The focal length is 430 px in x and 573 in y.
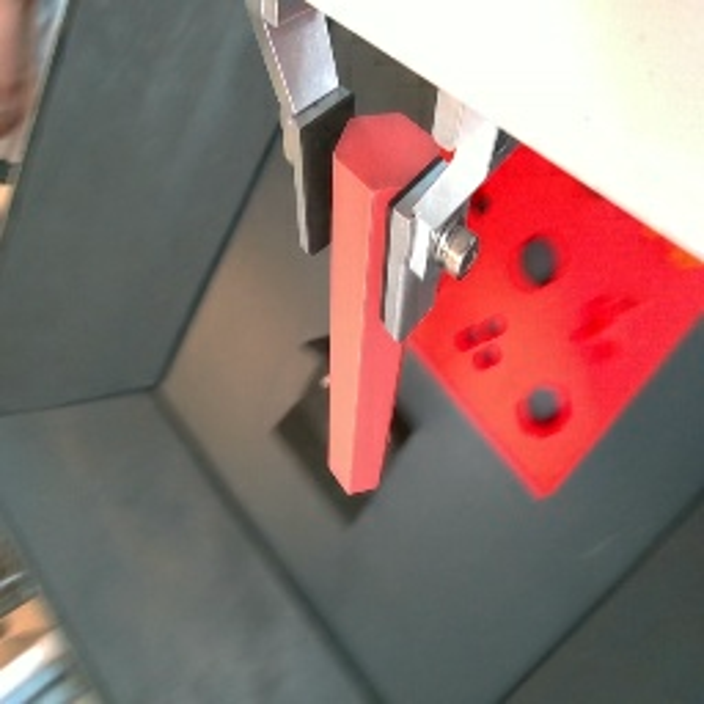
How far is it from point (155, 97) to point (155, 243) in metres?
0.123

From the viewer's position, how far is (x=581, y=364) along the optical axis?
35.1cm

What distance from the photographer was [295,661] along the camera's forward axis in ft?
1.639

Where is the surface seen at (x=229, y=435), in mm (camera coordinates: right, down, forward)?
(-148, 82, 555)

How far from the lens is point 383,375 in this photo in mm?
175

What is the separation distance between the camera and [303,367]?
506 mm

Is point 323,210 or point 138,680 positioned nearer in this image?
point 323,210

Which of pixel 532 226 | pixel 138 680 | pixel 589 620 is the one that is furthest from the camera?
pixel 138 680

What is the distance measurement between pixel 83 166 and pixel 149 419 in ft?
0.824

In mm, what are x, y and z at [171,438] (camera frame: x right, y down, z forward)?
(-232, 88, 576)

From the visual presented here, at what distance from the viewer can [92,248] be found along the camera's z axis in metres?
0.498

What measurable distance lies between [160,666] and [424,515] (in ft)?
1.063

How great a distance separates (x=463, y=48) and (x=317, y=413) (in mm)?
436

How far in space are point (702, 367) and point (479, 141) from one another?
15.11 inches

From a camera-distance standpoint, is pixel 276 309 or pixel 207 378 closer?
pixel 276 309

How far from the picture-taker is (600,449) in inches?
15.49

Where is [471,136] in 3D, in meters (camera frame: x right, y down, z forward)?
(0.028, -0.036, 0.095)

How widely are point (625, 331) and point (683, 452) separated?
111 millimetres

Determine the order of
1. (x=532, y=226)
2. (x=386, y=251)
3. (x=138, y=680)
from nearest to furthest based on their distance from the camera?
1. (x=386, y=251)
2. (x=532, y=226)
3. (x=138, y=680)

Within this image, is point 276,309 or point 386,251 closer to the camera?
point 386,251

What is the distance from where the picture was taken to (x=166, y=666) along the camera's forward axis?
0.481 meters

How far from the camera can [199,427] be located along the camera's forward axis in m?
0.574

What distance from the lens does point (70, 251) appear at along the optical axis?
49.5cm
